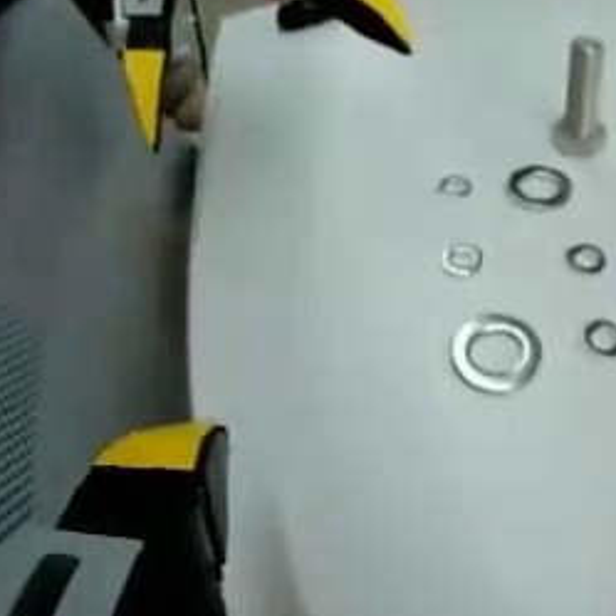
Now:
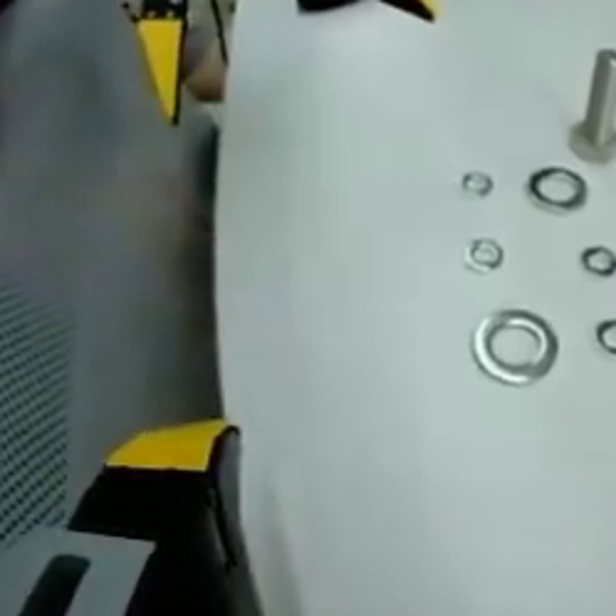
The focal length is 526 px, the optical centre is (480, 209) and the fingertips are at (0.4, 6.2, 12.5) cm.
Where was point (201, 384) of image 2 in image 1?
[172, 400]
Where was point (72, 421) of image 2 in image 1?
[59, 433]
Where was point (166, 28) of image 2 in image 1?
[149, 56]
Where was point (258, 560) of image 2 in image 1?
[251, 564]
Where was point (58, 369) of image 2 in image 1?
[43, 380]
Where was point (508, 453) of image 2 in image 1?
[491, 467]
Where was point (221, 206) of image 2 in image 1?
[198, 226]
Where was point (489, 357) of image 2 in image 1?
[468, 366]
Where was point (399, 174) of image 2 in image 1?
[376, 183]
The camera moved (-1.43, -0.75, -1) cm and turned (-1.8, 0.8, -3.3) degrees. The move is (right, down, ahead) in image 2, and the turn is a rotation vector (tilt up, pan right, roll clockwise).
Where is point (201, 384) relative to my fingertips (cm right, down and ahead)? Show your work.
In image 1: (172, 400)
Lens distortion: too large to triangulate
Depth: about 21.5 cm
Right of the camera: about -13.2 cm
Down from the camera: about 8.4 cm
From the fingertips = (right, down, depth) - fingertips = (-13.2, 8.4, 21.5) - (0.4, 6.2, 12.5) = (-13.6, 2.2, 9.0) cm
Between the fingers? no
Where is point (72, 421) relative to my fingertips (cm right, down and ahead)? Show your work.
In image 1: (59, 433)
Lens distortion: too large to triangulate
Depth: about 13.7 cm
Right of the camera: about -14.9 cm
Down from the camera: about 7.8 cm
From the fingertips = (right, down, depth) - fingertips = (-14.9, 7.8, 13.7) - (0.4, 6.2, 12.5) = (-15.3, 1.6, 1.2) cm
Between the fingers? no
